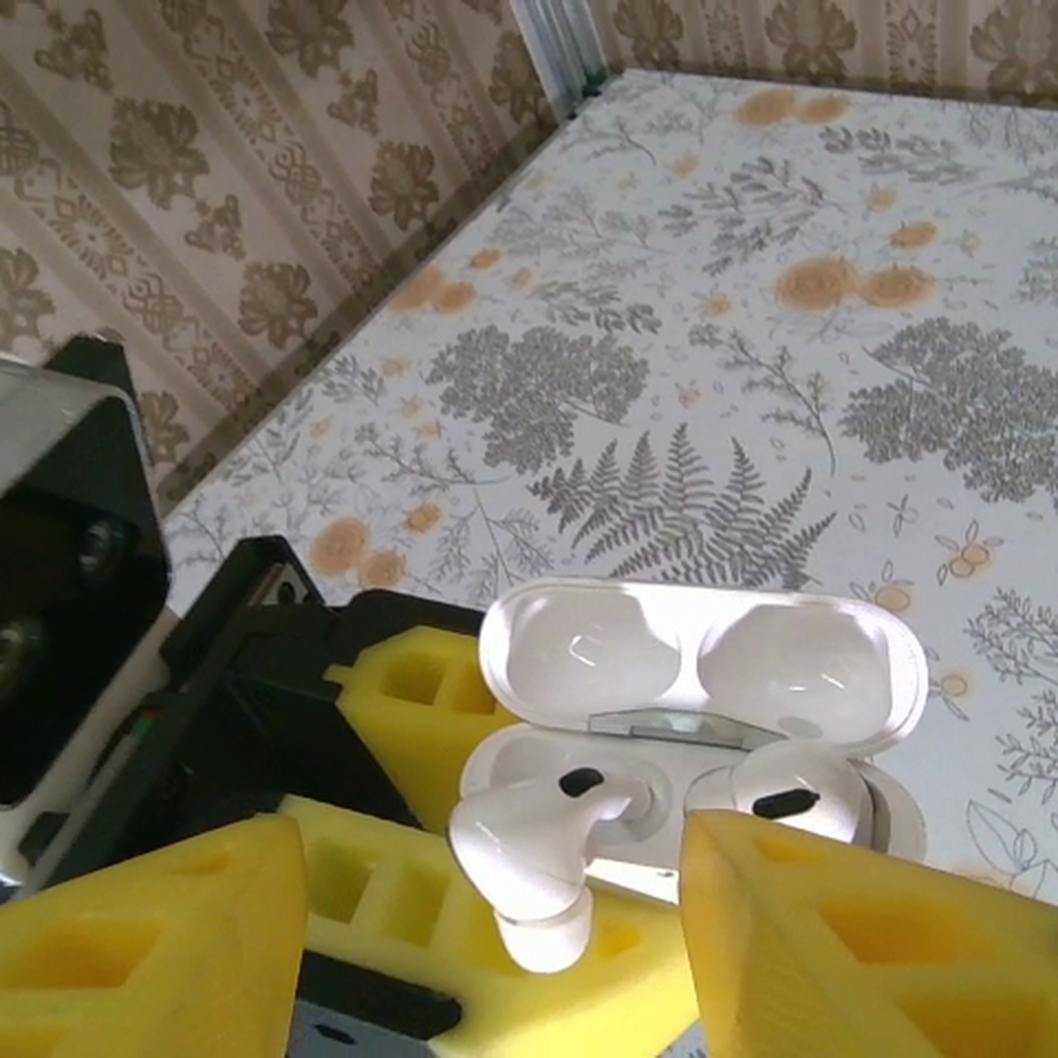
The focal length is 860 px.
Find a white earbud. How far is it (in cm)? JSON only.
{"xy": [516, 836], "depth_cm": 9.9}
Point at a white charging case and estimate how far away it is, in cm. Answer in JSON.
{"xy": [649, 682], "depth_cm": 12.1}
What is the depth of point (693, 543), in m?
0.41
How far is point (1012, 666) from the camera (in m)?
0.32
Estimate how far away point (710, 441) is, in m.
0.44
